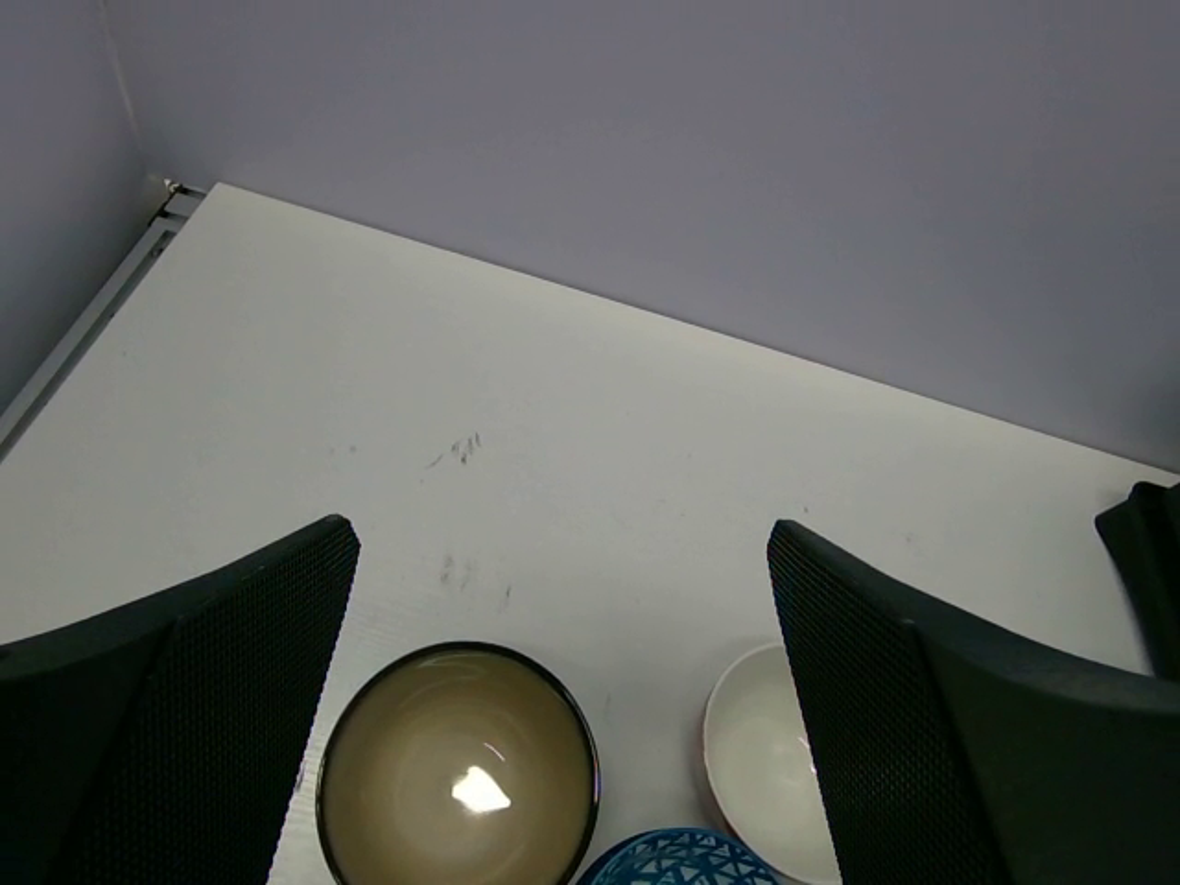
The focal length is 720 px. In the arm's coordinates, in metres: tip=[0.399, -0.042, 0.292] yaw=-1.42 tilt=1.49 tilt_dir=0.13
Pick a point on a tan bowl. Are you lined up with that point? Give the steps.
Tan bowl: at (461, 760)
Spot straight below the gripper: (449, 770)
Gap right in the picture ~ 0.006 m
Gap up in the picture ~ 0.005 m
Picture right, in the arm's axes = (cos(yaw), sin(yaw)) = (cos(-1.42), sin(-1.42)) = (0.150, -0.989)
Picture up, in the arm's axes = (-sin(yaw), cos(yaw)) = (0.989, 0.150)
Move = gap right * picture right + gap up * picture up = 0.006 * (0.150, -0.989) + 0.005 * (0.989, 0.150) = (0.006, -0.005) m
Target = tip + move = (0.399, -0.042) + (0.006, -0.005) = (0.405, -0.047) m
Length of the move = sqrt(0.006**2 + (-0.005)**2) = 0.008 m
Lined up (within 0.02 m)? 0.008 < 0.02, so yes
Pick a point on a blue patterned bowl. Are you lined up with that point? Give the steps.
Blue patterned bowl: at (660, 856)
Spot straight below the gripper: (449, 770)
Gap right in the picture ~ 0.099 m
Gap up in the picture ~ -0.037 m
Picture right, in the arm's axes = (cos(yaw), sin(yaw)) = (cos(-1.42), sin(-1.42)) = (0.150, -0.989)
Picture up, in the arm's axes = (-sin(yaw), cos(yaw)) = (0.989, 0.150)
Move = gap right * picture right + gap up * picture up = 0.099 * (0.150, -0.989) + (-0.037) * (0.989, 0.150) = (-0.022, -0.103) m
Target = tip + move = (0.399, -0.042) + (-0.022, -0.103) = (0.377, -0.145) m
Length of the move = sqrt((-0.022)**2 + (-0.103)**2) = 0.105 m
Lined up (within 0.02 m)? 0.105 >= 0.02, so no
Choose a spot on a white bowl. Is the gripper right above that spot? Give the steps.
White bowl: at (760, 769)
Spot straight below the gripper: (449, 770)
Gap right in the picture ~ 0.174 m
Gap up in the picture ~ 0.011 m
Picture right, in the arm's axes = (cos(yaw), sin(yaw)) = (cos(-1.42), sin(-1.42)) = (0.150, -0.989)
Picture up, in the arm's axes = (-sin(yaw), cos(yaw)) = (0.989, 0.150)
Move = gap right * picture right + gap up * picture up = 0.174 * (0.150, -0.989) + 0.011 * (0.989, 0.150) = (0.037, -0.170) m
Target = tip + move = (0.399, -0.042) + (0.037, -0.170) = (0.436, -0.212) m
Length of the move = sqrt(0.037**2 + (-0.170)**2) = 0.174 m
Lined up (within 0.02 m)? 0.174 >= 0.02, so no
